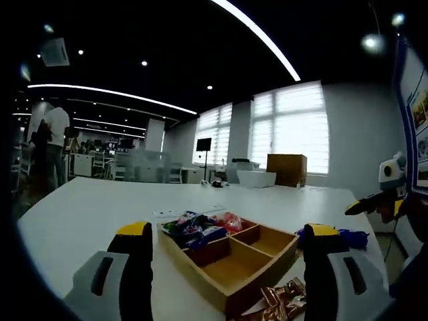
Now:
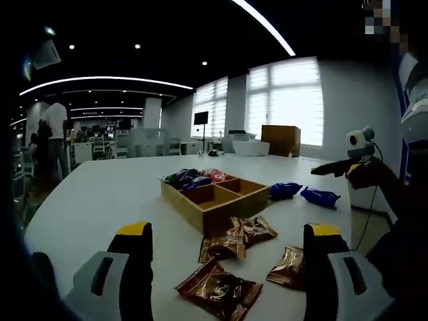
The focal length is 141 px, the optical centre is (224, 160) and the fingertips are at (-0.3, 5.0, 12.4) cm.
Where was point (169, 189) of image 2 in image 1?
[170, 243]
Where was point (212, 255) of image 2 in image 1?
out of view
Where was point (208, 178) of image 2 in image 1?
[221, 229]
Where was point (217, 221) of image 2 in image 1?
[243, 298]
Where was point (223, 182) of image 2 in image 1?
[240, 232]
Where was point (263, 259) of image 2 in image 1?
out of view
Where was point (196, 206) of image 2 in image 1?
[213, 286]
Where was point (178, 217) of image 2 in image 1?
[182, 279]
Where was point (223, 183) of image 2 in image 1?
[241, 234]
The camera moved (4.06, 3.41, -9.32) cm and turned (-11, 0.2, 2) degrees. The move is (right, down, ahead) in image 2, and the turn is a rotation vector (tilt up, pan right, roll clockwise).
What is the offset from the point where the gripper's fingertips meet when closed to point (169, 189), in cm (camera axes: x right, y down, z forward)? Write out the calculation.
Same point in image 1: (170, 243)
Lens distortion: too large to triangulate
Estimated depth ≈ 30.6 cm
Right of the camera ≈ -12.9 cm
Down from the camera ≈ 6.7 cm
From the fingertips = (right, down, depth) - fingertips = (-12.9, 6.7, 30.6) - (-0.3, 5.0, 12.4) = (-12.6, 1.7, 18.2) cm
Between the fingers? no
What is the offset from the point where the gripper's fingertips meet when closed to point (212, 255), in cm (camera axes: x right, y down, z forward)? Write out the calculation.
Same point in image 1: out of view, so can't triangulate
Estimated depth ≈ 15.6 cm
Right of the camera ≈ -1.6 cm
Down from the camera ≈ 12.7 cm
From the fingertips = (right, down, depth) - fingertips = (-1.6, 12.7, 15.6) - (-0.3, 5.0, 12.4) = (-1.3, 7.7, 3.2) cm
Between the fingers? no
